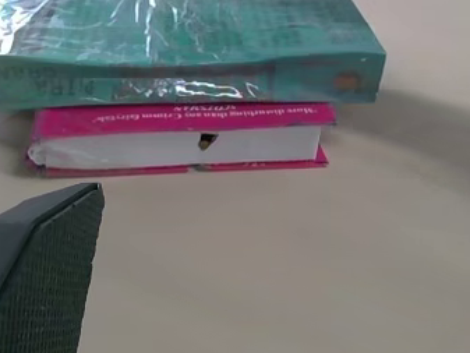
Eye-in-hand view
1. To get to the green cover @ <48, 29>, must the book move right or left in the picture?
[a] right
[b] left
b
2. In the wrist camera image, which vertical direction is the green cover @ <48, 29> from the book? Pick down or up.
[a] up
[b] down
a
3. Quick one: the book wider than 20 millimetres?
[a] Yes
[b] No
a
